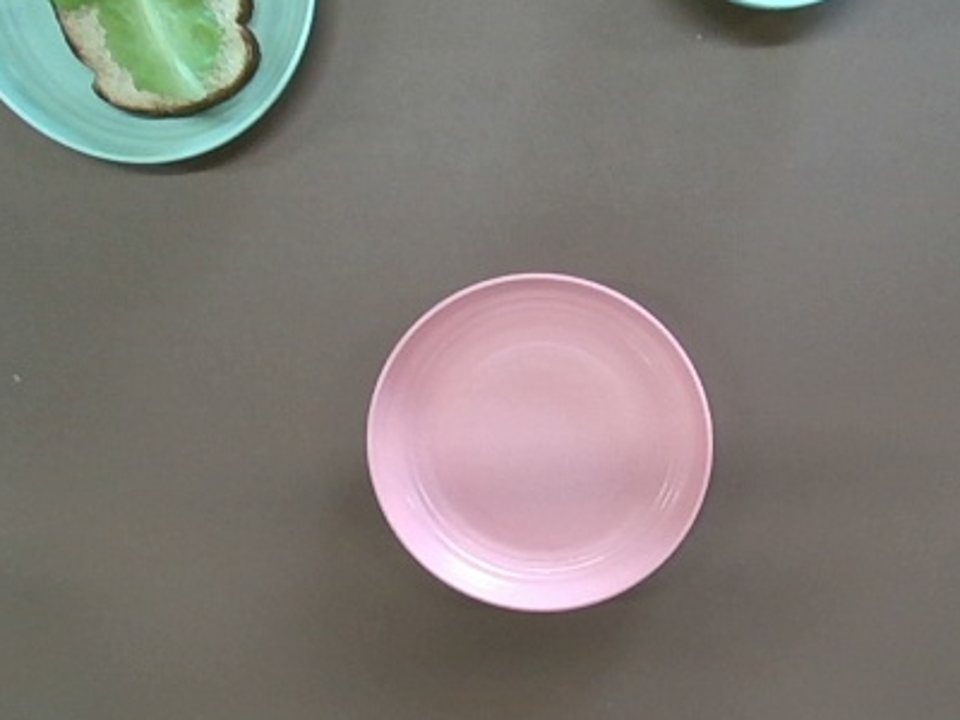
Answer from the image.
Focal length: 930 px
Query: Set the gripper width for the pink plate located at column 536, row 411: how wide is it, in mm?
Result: 196 millimeters
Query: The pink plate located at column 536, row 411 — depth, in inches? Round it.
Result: 22 inches
